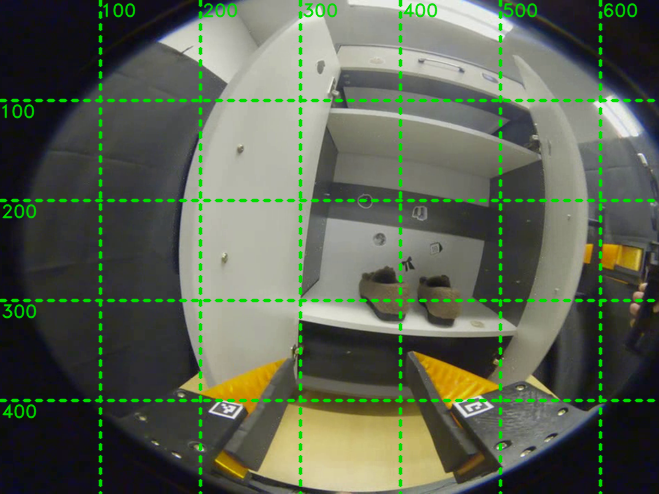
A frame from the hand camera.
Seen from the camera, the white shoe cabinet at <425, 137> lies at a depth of 380 millimeters.
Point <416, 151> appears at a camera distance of 458 millimeters.
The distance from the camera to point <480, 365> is 387 millimeters.
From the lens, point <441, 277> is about 453 millimeters away.
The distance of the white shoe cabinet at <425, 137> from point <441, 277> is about 357 millimeters.
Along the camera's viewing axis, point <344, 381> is 381 millimeters out.
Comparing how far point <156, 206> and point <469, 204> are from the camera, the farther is point <156, 206>.
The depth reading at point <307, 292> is 494 millimeters.
